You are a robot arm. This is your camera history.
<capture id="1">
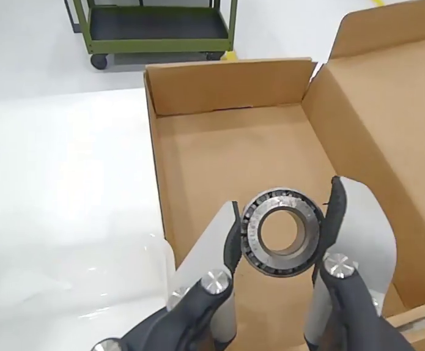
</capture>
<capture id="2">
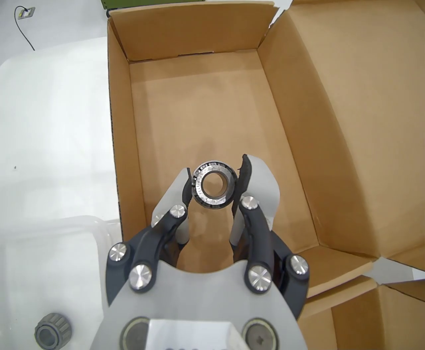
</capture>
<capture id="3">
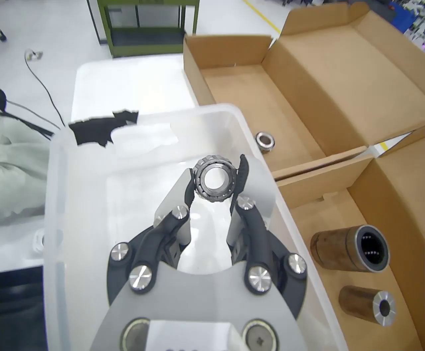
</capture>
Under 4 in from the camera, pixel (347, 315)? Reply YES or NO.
NO.
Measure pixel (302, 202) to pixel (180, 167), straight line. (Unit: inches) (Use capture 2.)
6.3
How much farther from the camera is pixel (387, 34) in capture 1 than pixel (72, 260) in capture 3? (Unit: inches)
8.6
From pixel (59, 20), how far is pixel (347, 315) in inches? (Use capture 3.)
110.6
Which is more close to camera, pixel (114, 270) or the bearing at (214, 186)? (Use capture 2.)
pixel (114, 270)
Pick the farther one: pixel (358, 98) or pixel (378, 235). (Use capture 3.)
pixel (358, 98)
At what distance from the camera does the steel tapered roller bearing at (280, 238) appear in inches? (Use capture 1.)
11.2
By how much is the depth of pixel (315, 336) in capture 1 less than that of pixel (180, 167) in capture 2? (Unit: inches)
4.5
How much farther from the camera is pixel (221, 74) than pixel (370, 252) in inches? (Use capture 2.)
3.8
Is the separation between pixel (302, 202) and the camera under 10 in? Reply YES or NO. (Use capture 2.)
YES.
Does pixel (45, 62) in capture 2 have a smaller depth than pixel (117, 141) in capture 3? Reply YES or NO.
NO.
